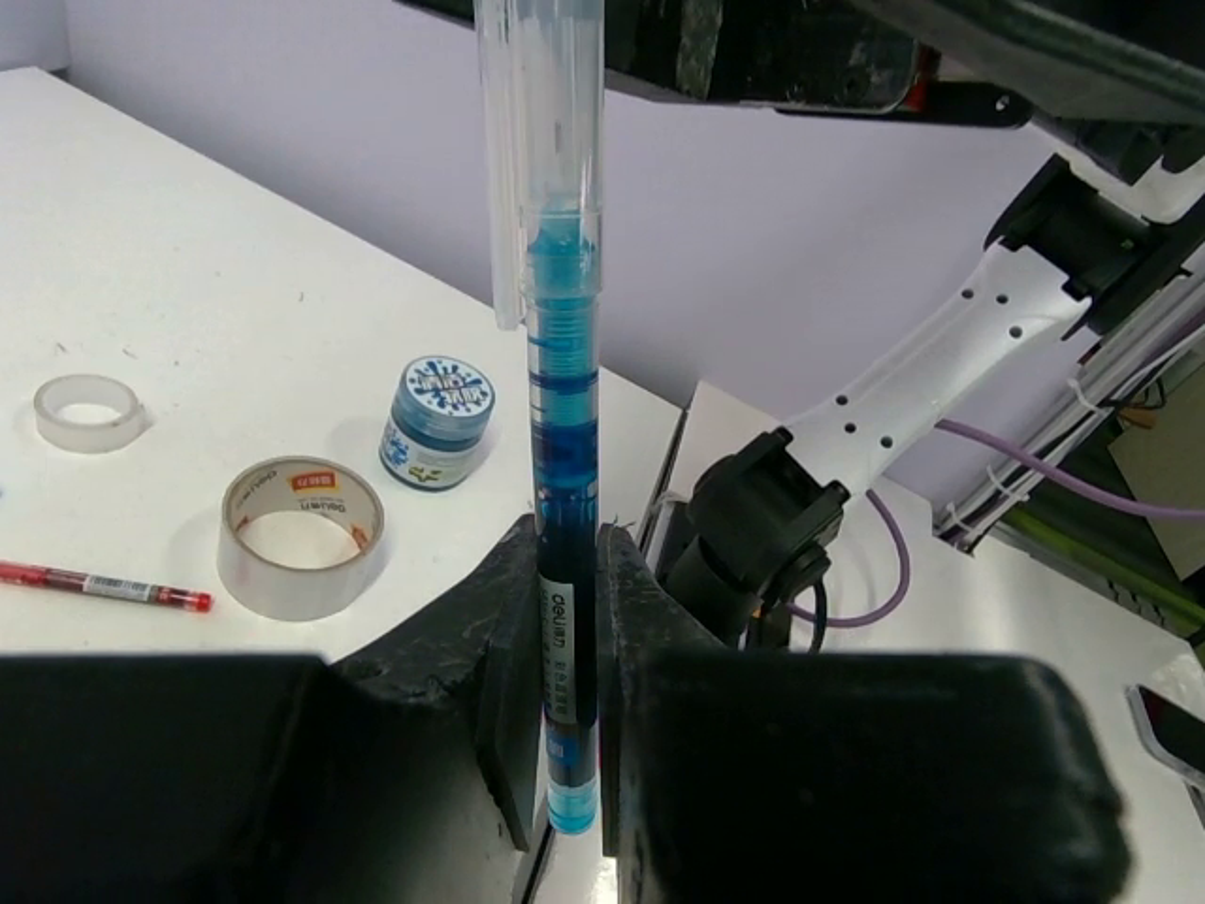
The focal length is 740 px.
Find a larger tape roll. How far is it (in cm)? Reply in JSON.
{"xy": [321, 488], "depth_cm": 44.7}
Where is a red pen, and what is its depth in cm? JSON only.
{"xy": [31, 575], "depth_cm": 36.2}
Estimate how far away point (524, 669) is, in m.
0.11
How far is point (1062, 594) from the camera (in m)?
0.75
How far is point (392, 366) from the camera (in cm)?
59.2
